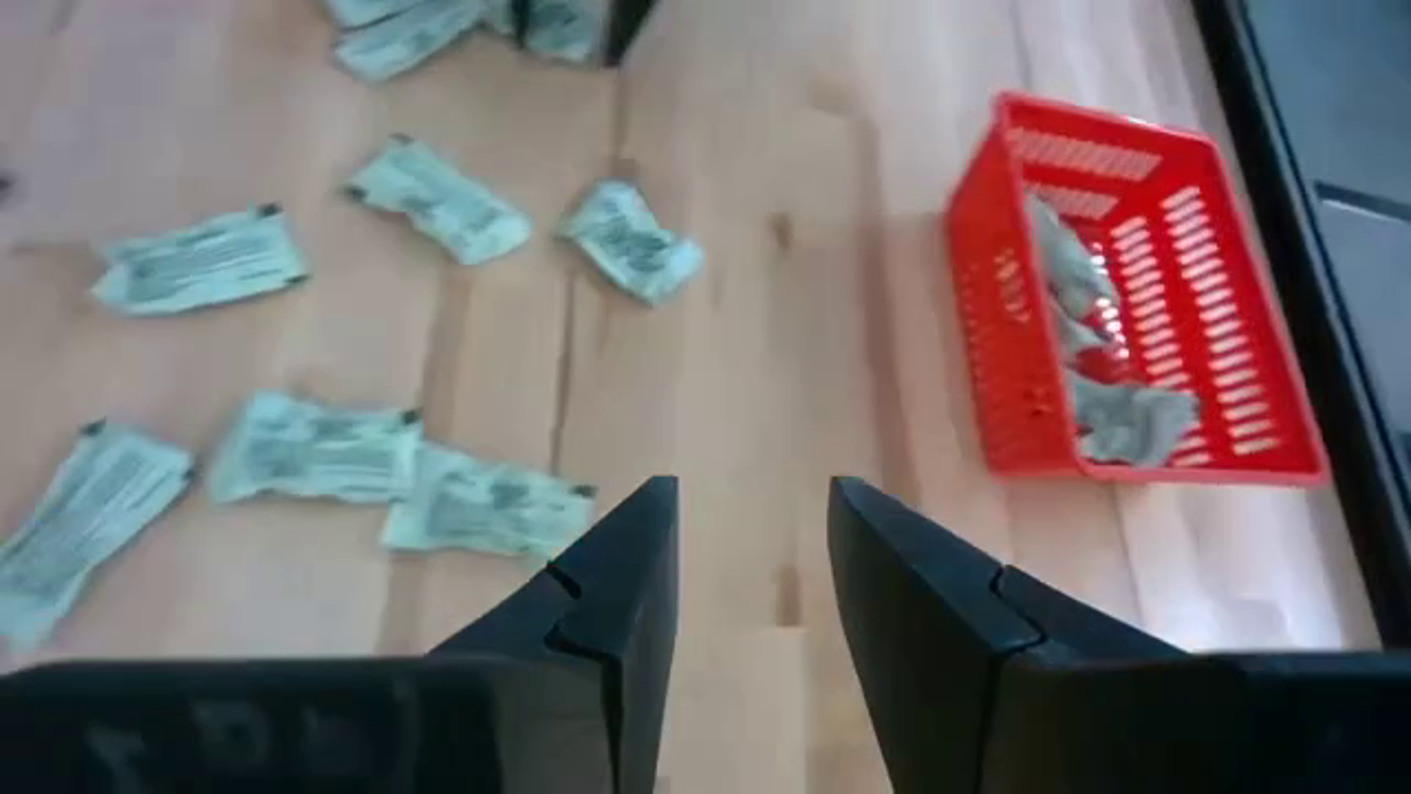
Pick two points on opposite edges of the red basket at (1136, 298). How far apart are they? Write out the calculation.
True size ≈ 11.8 cm
Edge pixels: (959, 323), (1261, 271)
Size in pixels = √((1261 − 959)² + (323 − 271)²) = 306 px
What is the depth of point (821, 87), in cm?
32.7
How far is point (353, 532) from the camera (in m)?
0.212
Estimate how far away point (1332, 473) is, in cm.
33.2
